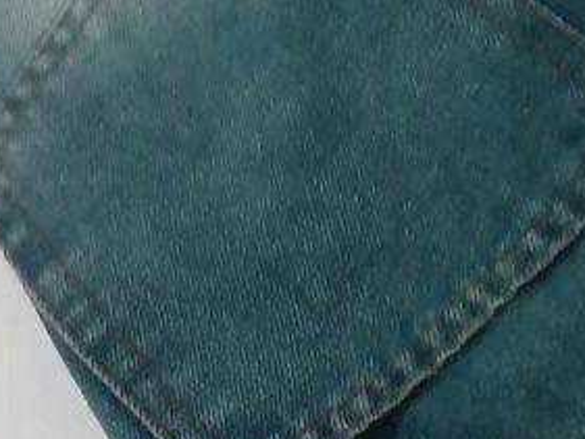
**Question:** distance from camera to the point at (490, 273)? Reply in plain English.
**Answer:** The camera sees the point at (490, 273) at a depth of 242mm.

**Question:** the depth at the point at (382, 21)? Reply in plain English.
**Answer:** The range from the camera to the point at (382, 21) is 272mm.

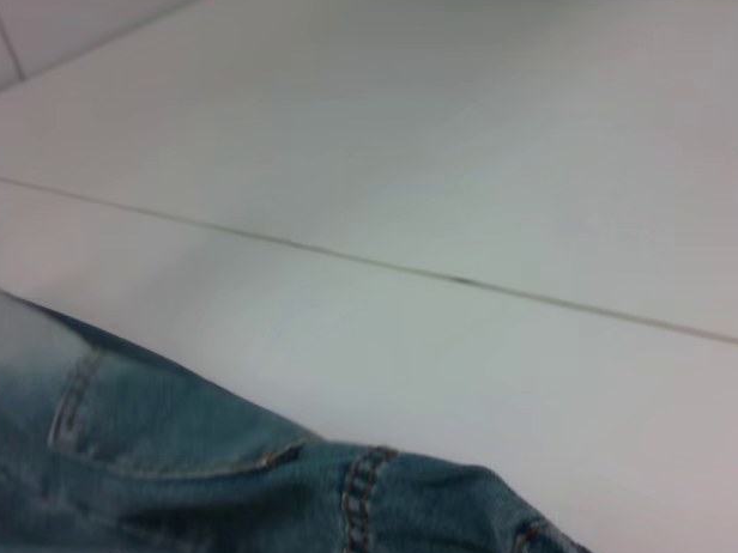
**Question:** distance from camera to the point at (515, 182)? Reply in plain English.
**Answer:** The camera sees the point at (515, 182) at a depth of 524mm.

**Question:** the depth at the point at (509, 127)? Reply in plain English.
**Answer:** The range from the camera to the point at (509, 127) is 599mm.

